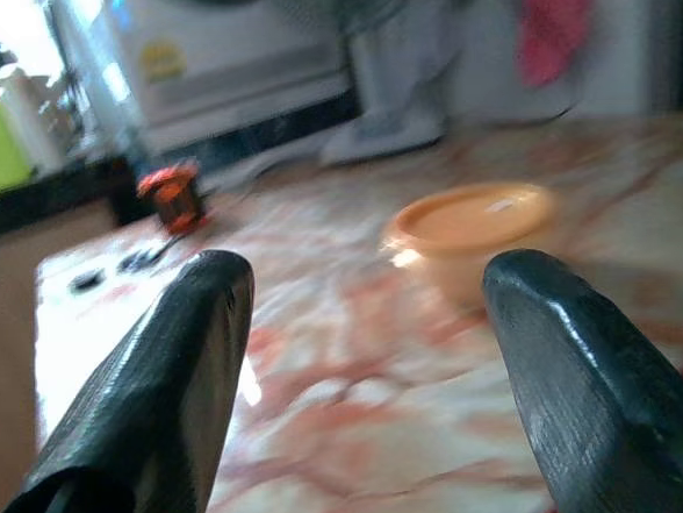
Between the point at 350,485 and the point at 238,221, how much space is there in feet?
1.64

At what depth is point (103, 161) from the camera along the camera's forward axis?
1041 millimetres

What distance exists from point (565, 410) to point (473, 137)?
30.85 inches

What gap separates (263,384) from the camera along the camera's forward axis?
304 mm

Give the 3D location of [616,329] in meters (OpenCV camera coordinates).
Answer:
(0.039, 0.010, 0.067)

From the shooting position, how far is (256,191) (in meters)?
0.82

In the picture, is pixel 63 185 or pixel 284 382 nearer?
pixel 284 382

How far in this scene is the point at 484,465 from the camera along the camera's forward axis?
0.688 ft

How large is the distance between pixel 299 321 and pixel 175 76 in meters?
0.81

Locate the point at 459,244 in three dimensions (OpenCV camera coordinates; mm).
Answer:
(73, -7, 291)

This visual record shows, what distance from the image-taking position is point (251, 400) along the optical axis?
0.958 ft

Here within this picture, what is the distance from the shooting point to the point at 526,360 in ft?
0.28

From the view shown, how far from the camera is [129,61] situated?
923mm

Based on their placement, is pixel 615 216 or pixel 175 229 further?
pixel 175 229

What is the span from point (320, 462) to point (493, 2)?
0.89 meters

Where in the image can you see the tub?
(474, 233)

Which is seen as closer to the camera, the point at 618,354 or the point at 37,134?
the point at 618,354

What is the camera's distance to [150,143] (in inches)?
39.19
